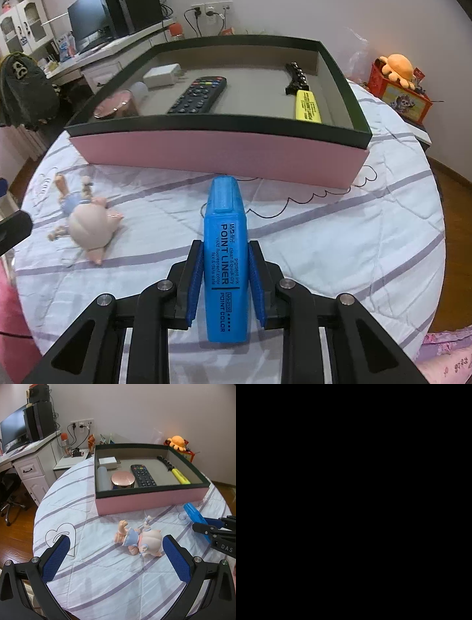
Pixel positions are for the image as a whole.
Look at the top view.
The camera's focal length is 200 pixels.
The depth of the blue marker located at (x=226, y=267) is 105mm.
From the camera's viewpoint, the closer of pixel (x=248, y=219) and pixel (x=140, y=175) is pixel (x=248, y=219).
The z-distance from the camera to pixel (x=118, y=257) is 133mm.
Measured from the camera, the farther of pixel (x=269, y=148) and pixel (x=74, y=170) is pixel (x=74, y=170).
